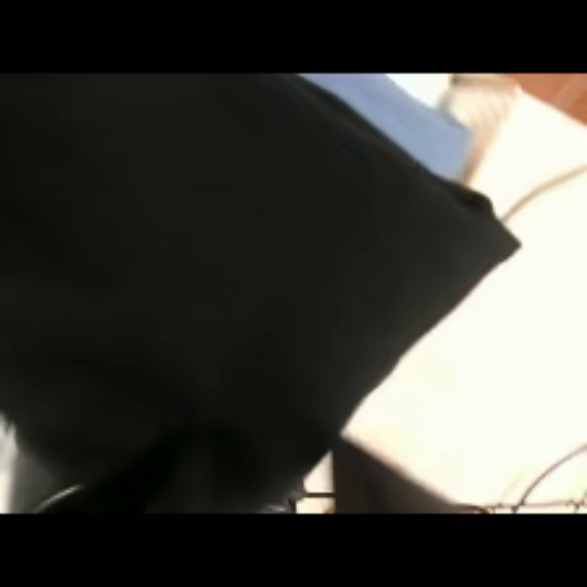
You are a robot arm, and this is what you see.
1. Estimate depth: the point at (499,134). Tell me briefly.
The camera is 0.400 meters from the point at (499,134).
2. Give me the direct distance from the point at (499,134) to the point at (347,478). Tell me briefly.
It comes to 0.317 meters.
3. If you measured from the camera, would the point at (352,467) or the point at (533,431) be closer? Tell me briefly.
The point at (352,467), it seems.
4. What's the z-distance of the point at (423,493) from the camera? Tell me briefly.
That's 0.145 meters.
5. depth of the point at (347,478)
Tell me briefly.
Maybe 0.169 meters.
6. Check if the point at (483,148) is closer to camera than the point at (520,423).
Yep
7. Please determine how far apart the point at (423,493) and the point at (533,431) are. Tell me briefly.
Approximately 0.451 meters.
8. distance from the point at (483,148) to the point at (520,423)? Tell me briefly.
They're about 0.256 meters apart.
